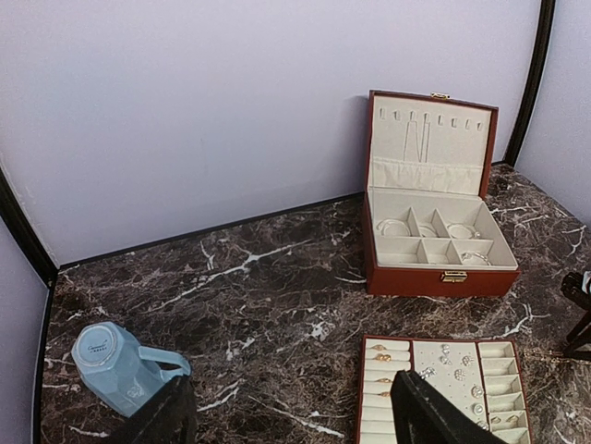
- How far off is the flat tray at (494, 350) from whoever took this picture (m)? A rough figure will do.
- around 0.33 m
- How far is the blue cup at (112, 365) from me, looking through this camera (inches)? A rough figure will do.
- around 10 in
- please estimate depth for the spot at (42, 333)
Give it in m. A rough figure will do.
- around 0.40 m
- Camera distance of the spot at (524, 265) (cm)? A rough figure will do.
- around 45 cm
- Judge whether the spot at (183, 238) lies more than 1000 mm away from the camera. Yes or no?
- no
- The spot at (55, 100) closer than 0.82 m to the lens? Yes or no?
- yes
